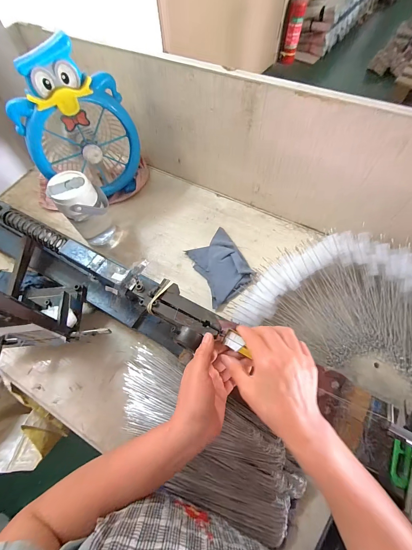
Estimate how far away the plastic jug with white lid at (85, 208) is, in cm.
53.4
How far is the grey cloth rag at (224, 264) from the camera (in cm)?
55.0
